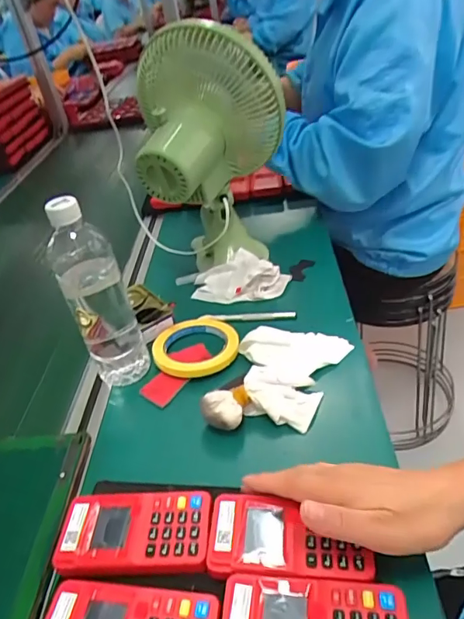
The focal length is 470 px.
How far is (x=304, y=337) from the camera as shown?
0.55m

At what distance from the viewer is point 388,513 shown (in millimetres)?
309

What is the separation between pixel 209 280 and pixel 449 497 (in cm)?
43.7

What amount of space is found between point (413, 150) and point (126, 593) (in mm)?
730

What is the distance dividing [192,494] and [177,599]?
0.08 metres

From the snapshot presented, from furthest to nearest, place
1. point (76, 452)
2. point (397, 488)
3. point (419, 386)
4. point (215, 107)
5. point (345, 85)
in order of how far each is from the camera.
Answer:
point (419, 386)
point (345, 85)
point (215, 107)
point (76, 452)
point (397, 488)

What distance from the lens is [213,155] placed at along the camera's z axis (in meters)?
0.70

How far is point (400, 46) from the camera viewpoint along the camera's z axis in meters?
0.68

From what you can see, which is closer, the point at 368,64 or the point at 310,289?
the point at 310,289

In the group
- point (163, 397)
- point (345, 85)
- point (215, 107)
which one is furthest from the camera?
point (345, 85)

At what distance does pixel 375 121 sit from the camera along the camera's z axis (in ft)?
2.30

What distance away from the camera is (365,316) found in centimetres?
102.8

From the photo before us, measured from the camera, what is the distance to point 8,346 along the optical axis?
1.03 m

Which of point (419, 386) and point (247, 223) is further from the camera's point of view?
point (419, 386)

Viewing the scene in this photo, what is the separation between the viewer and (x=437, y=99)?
77.3 centimetres

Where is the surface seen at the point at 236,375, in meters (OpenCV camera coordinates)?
(0.005, 0.075, 0.536)

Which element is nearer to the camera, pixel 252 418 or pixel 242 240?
pixel 252 418

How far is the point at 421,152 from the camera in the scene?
78.1 cm

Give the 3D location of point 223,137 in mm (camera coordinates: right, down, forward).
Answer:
(-11, -237, 643)

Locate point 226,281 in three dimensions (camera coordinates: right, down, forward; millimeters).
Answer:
(-7, -41, 668)

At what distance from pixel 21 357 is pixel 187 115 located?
2.208ft

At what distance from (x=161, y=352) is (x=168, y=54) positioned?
355 millimetres

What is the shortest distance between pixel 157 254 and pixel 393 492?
538mm
